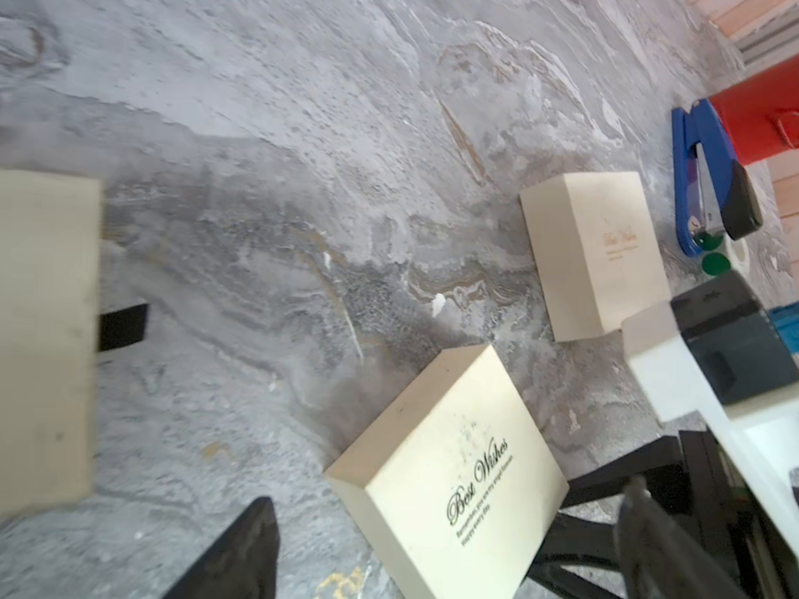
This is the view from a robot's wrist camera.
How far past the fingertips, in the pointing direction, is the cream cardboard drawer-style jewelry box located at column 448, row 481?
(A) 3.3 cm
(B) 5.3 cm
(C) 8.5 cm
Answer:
B
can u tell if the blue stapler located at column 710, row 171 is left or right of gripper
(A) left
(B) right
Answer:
B
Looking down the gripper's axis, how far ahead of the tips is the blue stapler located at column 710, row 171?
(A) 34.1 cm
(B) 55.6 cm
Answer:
A
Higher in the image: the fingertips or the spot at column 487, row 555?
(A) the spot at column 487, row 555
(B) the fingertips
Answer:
B
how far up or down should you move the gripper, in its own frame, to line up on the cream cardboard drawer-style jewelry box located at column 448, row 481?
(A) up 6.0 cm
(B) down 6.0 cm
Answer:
B
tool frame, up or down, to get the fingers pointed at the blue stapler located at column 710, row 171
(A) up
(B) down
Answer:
B
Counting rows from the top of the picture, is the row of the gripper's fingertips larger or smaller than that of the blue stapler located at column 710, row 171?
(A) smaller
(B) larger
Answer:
B
